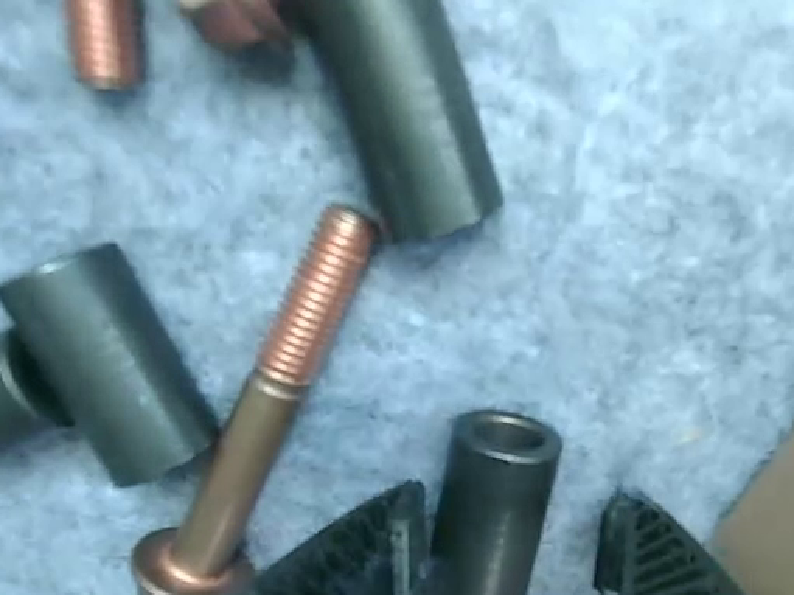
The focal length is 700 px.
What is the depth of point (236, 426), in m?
0.11
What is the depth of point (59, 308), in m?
0.10
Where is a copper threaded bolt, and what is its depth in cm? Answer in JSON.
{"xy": [190, 566], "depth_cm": 11.7}
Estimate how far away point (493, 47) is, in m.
0.10
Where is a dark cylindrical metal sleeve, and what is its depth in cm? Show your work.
Position in the image: (504, 457)
Edges: (438, 515), (540, 535)
Span in pixels = sqrt((540 - 438)^2 + (535 - 515)^2) = 104 px
Real span: about 1.7 cm
Distance from the camera = focal length * real span / span in pixels = 700 * 1.7 / 104 = 11.4 cm
